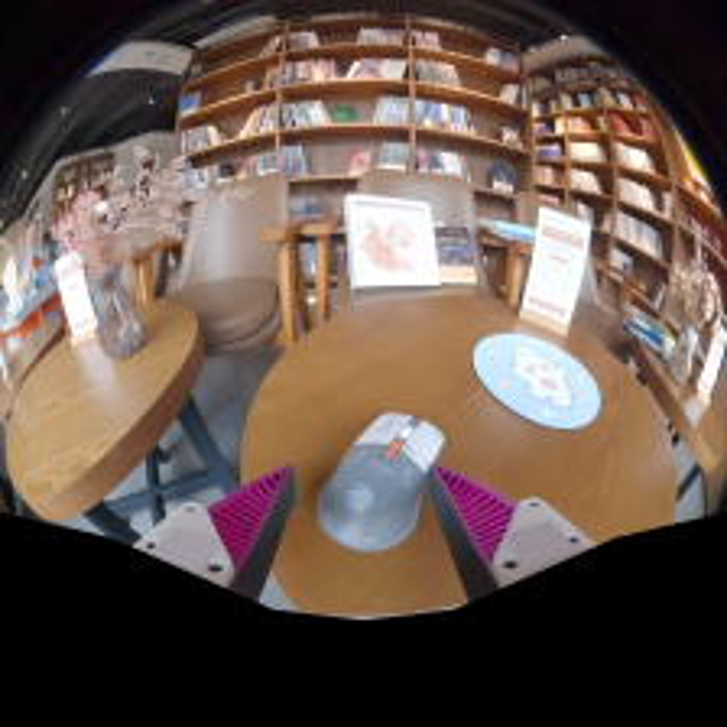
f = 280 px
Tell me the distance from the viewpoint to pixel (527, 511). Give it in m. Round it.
Estimated at 0.09 metres.

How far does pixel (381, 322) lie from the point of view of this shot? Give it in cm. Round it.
Looks like 43 centimetres.

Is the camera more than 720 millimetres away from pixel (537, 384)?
no

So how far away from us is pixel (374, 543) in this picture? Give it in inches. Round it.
The depth is 6 inches.

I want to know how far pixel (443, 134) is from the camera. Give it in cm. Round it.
136 centimetres, roughly.

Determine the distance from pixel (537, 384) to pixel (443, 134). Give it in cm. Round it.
Somewhere around 188 centimetres.

